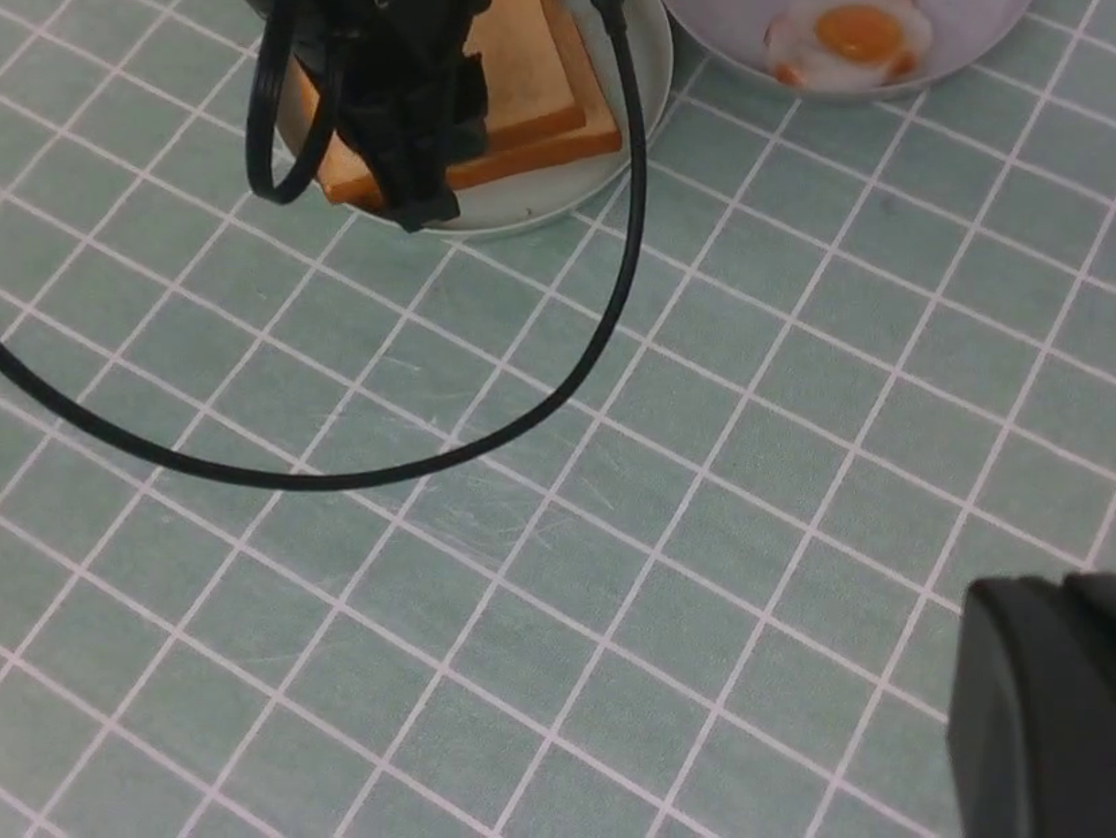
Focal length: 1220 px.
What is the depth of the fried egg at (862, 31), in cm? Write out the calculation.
Real size ~ 8.1 cm
Opposite edges: (766, 55), (926, 16)
Size in the image = sqrt((926 - 766)**2 + (55 - 16)**2) = 165 px
Depth = focal length * real size / size in the image = 1220 * 8.1 / 165 = 59.9 cm
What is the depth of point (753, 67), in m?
0.568
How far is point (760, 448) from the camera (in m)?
0.502
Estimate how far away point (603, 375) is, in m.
0.520
